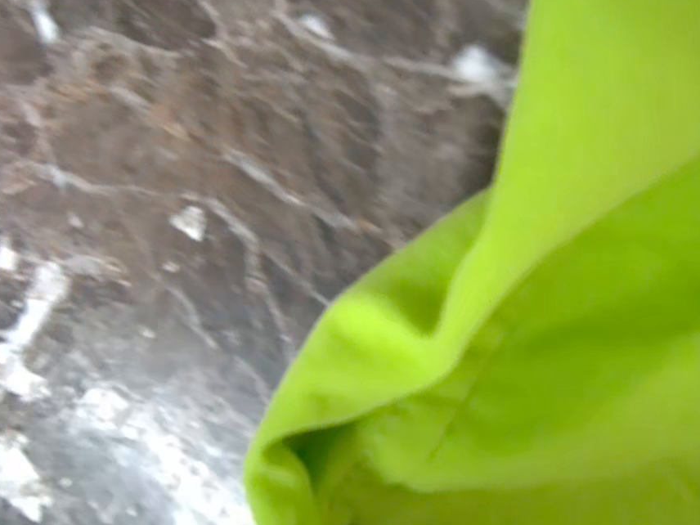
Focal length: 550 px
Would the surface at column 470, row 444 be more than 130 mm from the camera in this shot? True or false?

False

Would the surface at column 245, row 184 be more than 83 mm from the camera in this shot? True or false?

True

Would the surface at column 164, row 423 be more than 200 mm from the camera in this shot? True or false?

False

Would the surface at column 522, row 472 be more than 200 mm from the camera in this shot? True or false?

False

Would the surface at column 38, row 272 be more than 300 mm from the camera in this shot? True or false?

False

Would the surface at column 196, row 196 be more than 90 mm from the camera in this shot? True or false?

True

